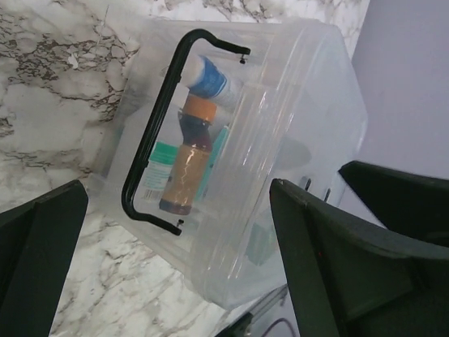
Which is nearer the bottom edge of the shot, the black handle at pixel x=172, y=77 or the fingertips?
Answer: the fingertips
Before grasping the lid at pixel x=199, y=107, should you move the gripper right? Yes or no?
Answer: yes
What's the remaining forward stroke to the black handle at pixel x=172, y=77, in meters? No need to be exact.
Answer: 0.05 meters
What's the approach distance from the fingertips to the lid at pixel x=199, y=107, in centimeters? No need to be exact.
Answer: 10 centimeters
